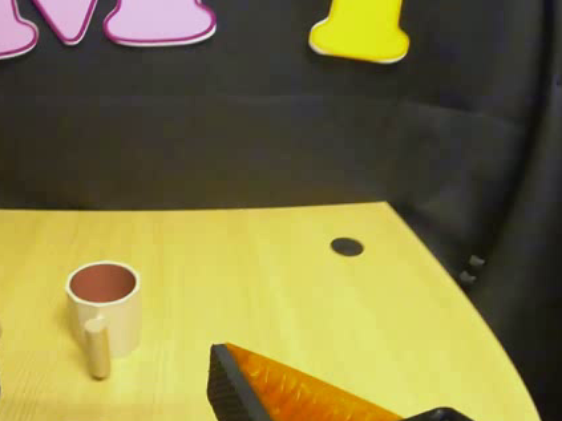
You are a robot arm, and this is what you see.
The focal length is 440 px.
pixel 35,186 depth value: 0.63 metres
real distance pixel 296,88 to pixel 102,310: 0.46 metres
true distance pixel 287,270 to pixel 425,347: 0.24 metres
farther target (pixel 296,88, pixel 425,347): Pixel 296,88
deeper object, pixel 106,98 vs pixel 265,221: Pixel 265,221
pixel 102,310 or pixel 287,270 nearer camera: Pixel 102,310
pixel 35,186 distance from pixel 265,221: 0.40 metres
